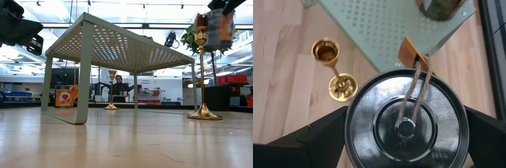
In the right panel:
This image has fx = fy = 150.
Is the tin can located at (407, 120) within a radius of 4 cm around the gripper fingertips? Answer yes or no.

Yes.

